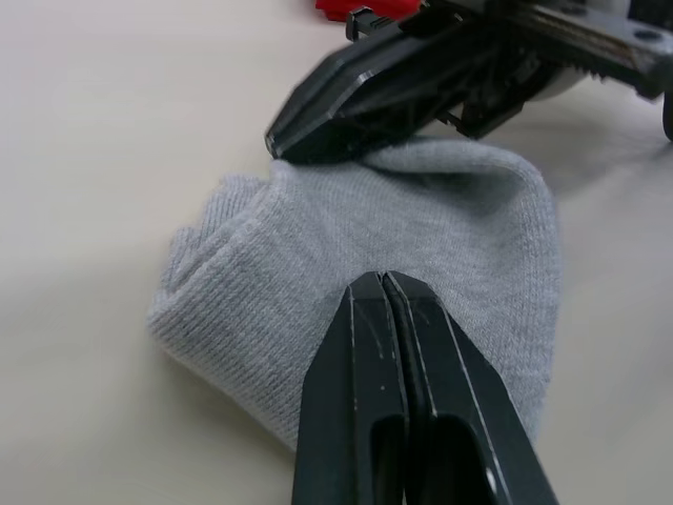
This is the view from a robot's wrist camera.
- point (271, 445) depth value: 8.1 centimeters
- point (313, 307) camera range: 8.6 centimeters
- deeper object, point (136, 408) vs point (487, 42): point (487, 42)
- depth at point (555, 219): 11.2 centimeters
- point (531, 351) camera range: 9.2 centimeters
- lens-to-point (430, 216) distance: 12.0 centimeters
